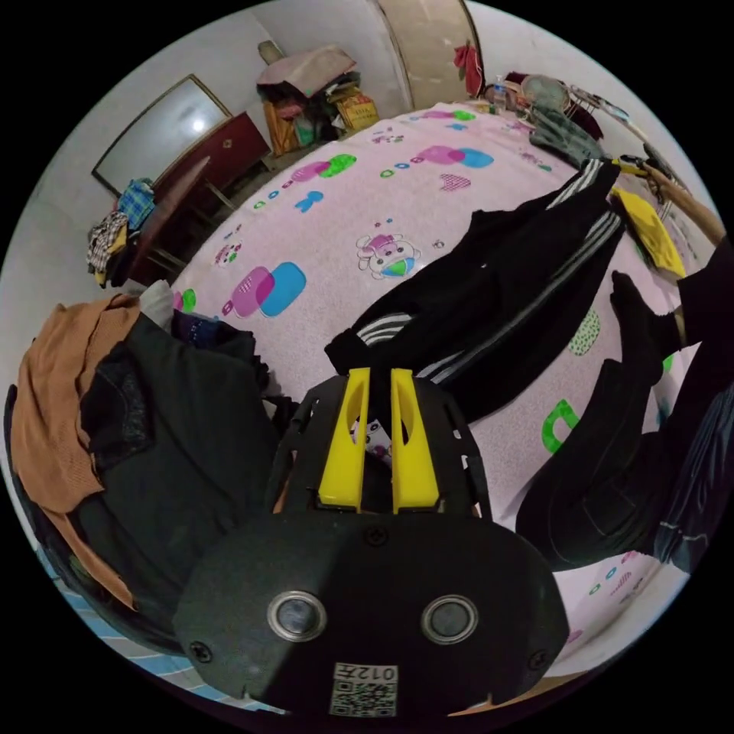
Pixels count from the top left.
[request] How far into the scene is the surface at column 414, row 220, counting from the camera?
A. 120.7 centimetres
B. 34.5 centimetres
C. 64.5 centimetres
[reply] B
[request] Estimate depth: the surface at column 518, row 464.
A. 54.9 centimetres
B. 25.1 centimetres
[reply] B
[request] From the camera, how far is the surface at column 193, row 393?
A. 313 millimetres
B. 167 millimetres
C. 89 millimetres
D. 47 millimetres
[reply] B
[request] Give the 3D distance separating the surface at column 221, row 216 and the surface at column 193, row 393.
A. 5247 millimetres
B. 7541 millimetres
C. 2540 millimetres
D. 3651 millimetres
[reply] C
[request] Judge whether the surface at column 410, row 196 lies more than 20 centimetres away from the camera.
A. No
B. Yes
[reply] B
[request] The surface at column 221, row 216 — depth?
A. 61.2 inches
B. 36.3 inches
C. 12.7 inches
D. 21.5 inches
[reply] A
